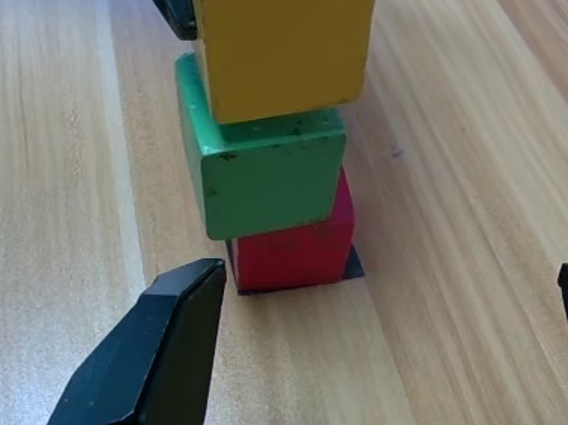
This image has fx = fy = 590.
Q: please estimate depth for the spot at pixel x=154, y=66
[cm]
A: Roughly 29.1 cm.
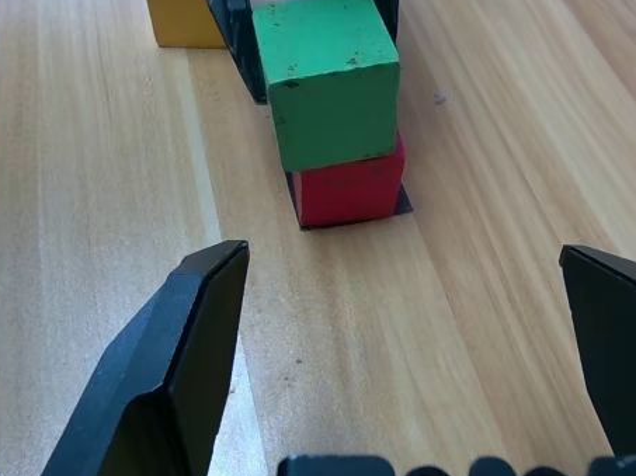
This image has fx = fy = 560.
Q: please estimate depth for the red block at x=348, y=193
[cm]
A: Roughly 21.3 cm.
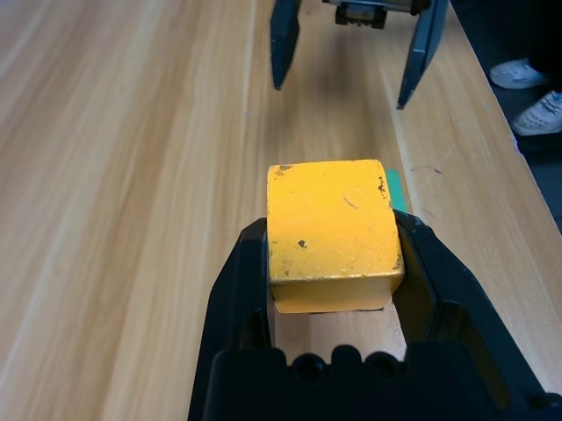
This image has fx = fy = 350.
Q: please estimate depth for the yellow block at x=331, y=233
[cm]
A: Roughly 10.7 cm.
